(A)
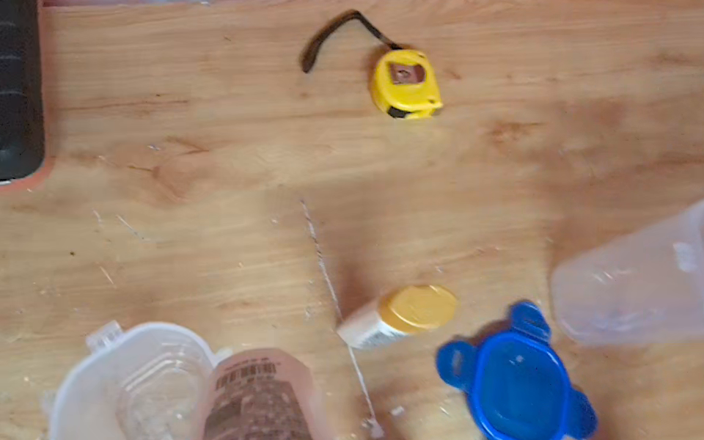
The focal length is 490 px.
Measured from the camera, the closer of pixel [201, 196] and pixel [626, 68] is pixel [201, 196].
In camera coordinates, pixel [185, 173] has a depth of 15.0 inches.
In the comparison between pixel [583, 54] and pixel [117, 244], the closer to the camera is pixel [117, 244].
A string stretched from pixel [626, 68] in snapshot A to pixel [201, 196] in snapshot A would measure 17.6 inches.
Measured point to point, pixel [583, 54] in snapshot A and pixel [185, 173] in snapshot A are 16.3 inches apart.
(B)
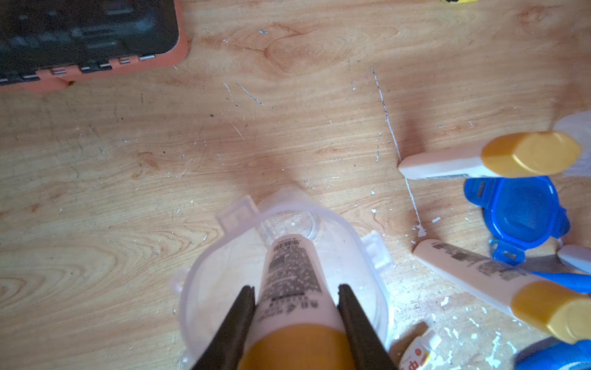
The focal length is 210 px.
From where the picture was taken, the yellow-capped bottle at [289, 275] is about 3.5 inches away.
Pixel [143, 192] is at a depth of 8.2 inches.
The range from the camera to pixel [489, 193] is 8.9 inches.
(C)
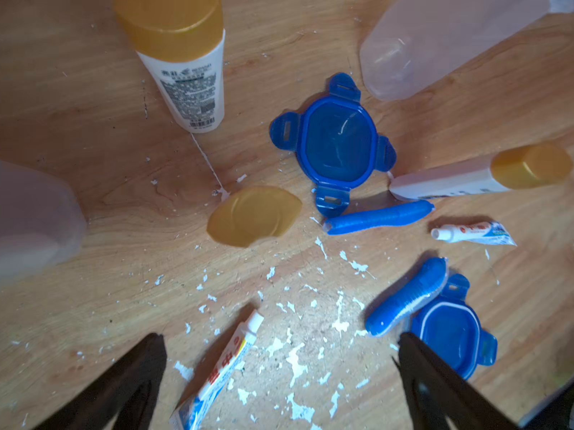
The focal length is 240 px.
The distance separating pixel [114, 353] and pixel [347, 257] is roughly 8.2 inches.
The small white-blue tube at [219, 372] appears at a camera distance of 7.3 inches.
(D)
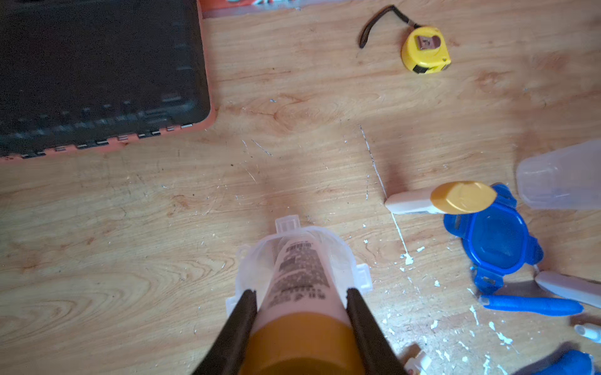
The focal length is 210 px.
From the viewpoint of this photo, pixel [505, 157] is 11.5 inches away.
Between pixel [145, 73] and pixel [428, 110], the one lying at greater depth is pixel [428, 110].
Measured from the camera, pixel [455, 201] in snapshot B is 9.1 inches away.
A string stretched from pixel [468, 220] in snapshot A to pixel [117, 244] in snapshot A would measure 11.4 inches.
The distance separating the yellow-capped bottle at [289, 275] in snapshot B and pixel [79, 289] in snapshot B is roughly 9.8 inches.
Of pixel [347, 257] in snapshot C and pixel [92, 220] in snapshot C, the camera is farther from pixel [347, 257] in snapshot C.
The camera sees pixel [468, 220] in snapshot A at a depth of 17.5 inches.
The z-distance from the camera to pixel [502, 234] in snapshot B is 8.8 inches.
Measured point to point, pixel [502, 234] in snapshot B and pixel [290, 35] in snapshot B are 12.0 inches apart.
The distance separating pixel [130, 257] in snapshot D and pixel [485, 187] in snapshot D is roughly 14.6 inches.
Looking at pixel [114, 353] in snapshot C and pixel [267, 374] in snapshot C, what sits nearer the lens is pixel [114, 353] in snapshot C.
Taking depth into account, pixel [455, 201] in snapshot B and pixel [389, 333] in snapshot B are 6.0 inches apart.
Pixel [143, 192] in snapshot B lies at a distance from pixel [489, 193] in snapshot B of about 14.4 inches.
